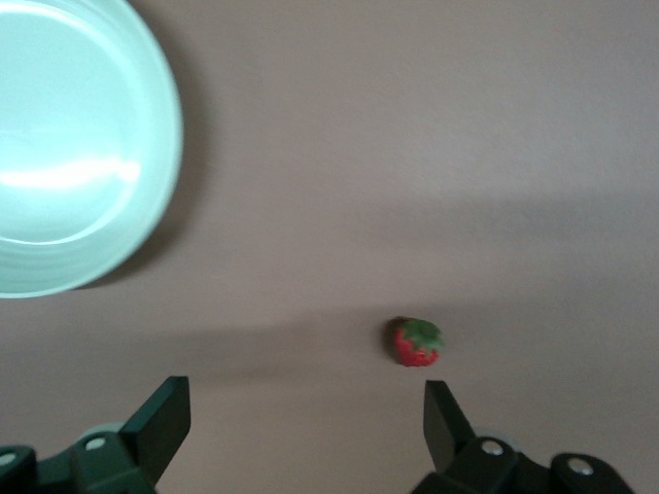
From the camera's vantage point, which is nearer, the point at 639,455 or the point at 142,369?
the point at 142,369

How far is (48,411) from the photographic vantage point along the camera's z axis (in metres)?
0.271

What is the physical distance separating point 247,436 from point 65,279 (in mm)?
160

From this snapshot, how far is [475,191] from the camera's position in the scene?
0.275 metres

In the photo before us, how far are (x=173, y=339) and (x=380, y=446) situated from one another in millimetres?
167

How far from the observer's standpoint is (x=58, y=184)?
0.250 m

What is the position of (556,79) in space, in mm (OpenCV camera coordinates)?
(153, -118, 270)

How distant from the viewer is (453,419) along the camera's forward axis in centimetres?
12.1

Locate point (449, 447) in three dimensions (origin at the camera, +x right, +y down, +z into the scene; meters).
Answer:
(0.035, 0.058, 0.118)

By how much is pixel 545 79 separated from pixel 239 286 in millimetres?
251

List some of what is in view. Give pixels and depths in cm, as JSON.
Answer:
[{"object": "plate", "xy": [62, 154], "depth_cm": 24.8}, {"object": "strawberry", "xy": [415, 342], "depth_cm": 25.7}]

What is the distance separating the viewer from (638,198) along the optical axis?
284 millimetres

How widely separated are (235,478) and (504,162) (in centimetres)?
29.4

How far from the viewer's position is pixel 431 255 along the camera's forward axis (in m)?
0.277

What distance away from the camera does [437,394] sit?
0.136 m

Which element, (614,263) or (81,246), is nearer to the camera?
(81,246)

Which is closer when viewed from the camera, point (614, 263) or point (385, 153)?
point (385, 153)

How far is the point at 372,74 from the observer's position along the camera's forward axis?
260 millimetres
